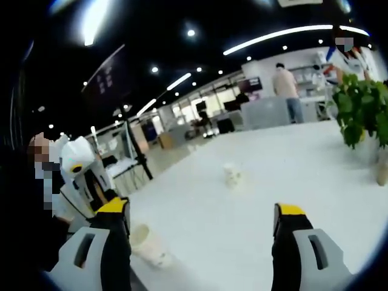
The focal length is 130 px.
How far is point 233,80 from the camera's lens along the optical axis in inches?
199.73

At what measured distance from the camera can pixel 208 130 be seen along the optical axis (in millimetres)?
5469

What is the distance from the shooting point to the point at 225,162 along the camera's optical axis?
0.670 meters

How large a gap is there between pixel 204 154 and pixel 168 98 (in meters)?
4.953

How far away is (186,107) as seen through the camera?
5342 mm

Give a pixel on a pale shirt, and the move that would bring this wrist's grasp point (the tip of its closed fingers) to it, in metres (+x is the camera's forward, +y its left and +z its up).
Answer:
(286, 84), offset (1.608, -1.535, 1.205)

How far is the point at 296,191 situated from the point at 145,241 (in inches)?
15.59

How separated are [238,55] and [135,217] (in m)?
4.983

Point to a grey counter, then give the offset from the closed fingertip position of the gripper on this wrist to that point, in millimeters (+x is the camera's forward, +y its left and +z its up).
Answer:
(267, 112), offset (860, -572, 362)

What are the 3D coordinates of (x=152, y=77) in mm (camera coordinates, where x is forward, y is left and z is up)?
(3482, 1564, 2237)

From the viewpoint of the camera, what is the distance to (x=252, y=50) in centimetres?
330.7

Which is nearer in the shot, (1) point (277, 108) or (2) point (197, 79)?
(1) point (277, 108)

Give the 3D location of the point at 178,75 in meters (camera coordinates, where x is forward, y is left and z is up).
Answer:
(4.010, 0.785, 2.558)

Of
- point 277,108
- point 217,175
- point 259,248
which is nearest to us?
point 259,248

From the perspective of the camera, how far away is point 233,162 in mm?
631

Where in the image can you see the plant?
[362,109]

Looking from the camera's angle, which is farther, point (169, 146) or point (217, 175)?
point (169, 146)

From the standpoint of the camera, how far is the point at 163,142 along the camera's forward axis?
5.275 meters

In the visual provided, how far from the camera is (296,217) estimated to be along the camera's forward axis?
0.066 metres

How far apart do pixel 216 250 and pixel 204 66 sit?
482.3 cm
